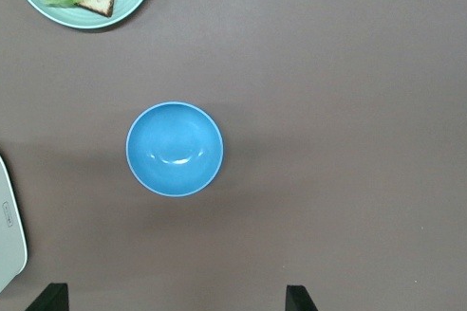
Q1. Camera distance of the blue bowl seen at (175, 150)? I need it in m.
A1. approximately 0.551 meters

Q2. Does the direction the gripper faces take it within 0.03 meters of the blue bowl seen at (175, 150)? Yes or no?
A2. no

